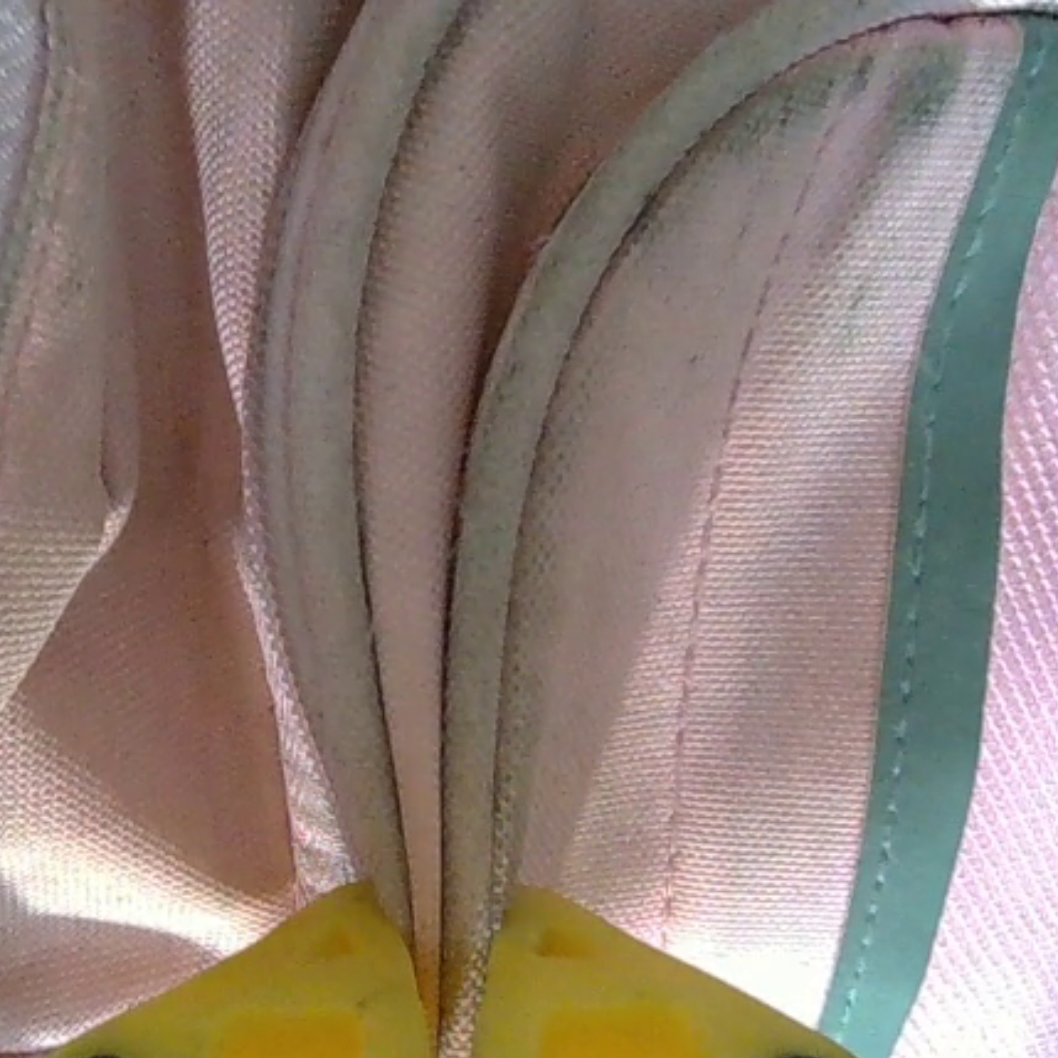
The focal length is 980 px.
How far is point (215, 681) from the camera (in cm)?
9.6
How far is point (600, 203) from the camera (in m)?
0.086
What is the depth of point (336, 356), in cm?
8.3
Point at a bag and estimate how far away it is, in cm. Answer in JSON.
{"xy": [247, 457], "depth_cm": 8.7}
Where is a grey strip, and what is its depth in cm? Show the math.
Pixel: (948, 519)
Edge pixels: (899, 536), (996, 551)
Size in pixels = √((996 − 899)² + (551 − 536)²) = 98 px
True size ≈ 1.0 cm
Distance from the camera = focal length × true size / size in pixels = 980 × 1.0 / 98 = 10.0 cm
